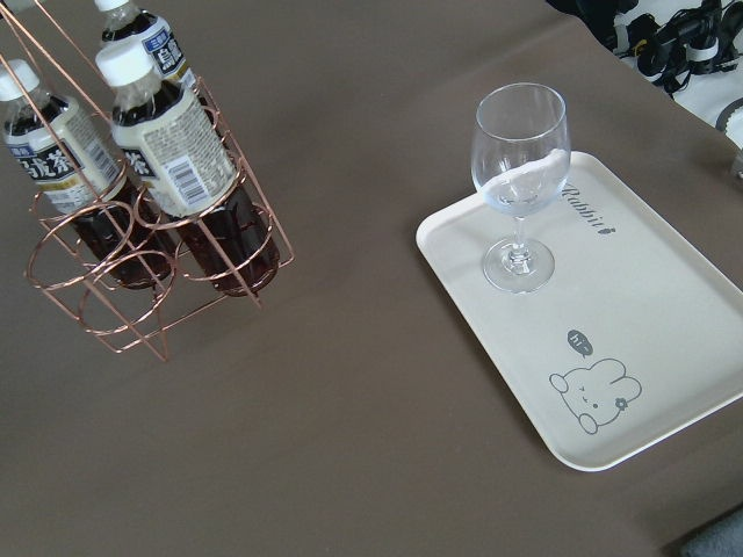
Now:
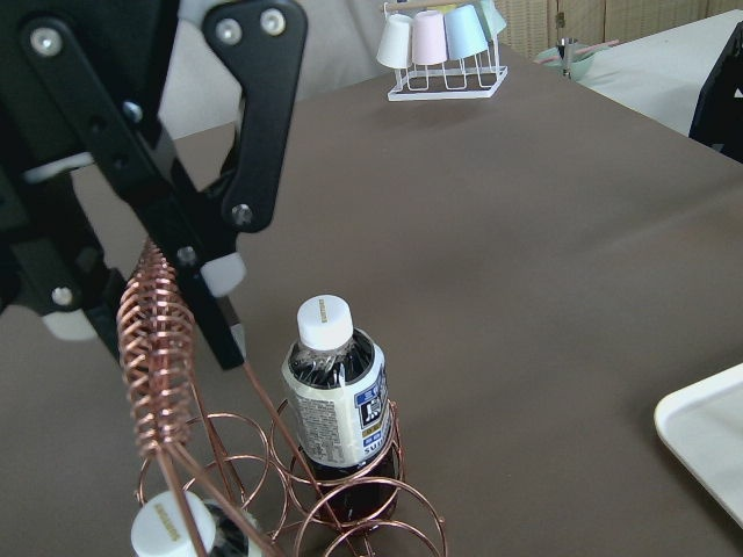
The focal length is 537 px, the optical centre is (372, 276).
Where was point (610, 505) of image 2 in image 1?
[376, 296]
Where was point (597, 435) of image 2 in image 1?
[378, 249]
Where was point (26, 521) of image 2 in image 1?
out of view
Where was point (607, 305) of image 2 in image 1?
[410, 147]
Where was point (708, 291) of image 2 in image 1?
hidden
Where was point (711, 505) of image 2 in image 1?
[441, 289]
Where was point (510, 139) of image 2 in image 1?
out of view
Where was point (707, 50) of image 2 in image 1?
out of view
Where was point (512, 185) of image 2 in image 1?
[357, 37]
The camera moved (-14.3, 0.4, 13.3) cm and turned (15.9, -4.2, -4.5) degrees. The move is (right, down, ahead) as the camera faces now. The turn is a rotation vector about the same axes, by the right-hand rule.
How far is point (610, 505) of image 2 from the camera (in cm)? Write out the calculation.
Match in image 1: (376, 296)
Lens distortion: small
Without the rotation = (376, 296) rotated by (-15.9, 4.2, 4.5) degrees = (409, 453)
Parallax in x = 409 − 610 = -201 px
Pixels from centre = 409 − 372 = 37 px
Depth = (focal length × move right − pixels from centre × move ahead) ÷ parallax = (537 × (-14.3) − 37 × 13.3) ÷ (-201) = (-7679.1 − 492.1) ÷ (-201) = -8171.2 ÷ (-201) = 40.7 cm
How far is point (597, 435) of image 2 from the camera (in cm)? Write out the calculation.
Match in image 1: (378, 249)
Lens distortion: small
Without the rotation = (378, 249) rotated by (-15.9, 4.2, 4.5) degrees = (415, 402)
Parallax in x = 415 − 597 = -182 px
Pixels from centre = 415 − 372 = 43 px
Depth = (focal length × move right − pixels from centre × move ahead) ÷ parallax = (537 × (-14.3) − 43 × 13.3) ÷ (-182) = (-7679.1 − 571.9) ÷ (-182) = -8251 ÷ (-182) = 45.3 cm
